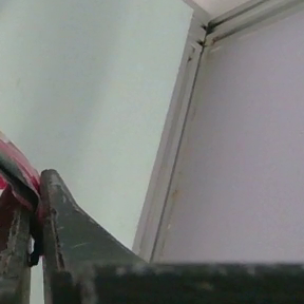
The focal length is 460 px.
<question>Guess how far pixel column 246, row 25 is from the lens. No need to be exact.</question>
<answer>68 centimetres</answer>
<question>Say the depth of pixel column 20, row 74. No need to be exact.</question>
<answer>45 centimetres</answer>
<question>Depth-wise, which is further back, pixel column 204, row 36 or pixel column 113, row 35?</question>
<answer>Pixel column 204, row 36</answer>
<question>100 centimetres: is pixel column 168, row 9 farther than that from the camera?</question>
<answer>No</answer>
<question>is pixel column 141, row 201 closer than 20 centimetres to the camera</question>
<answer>No</answer>
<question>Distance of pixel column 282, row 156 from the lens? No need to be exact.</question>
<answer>54 centimetres</answer>
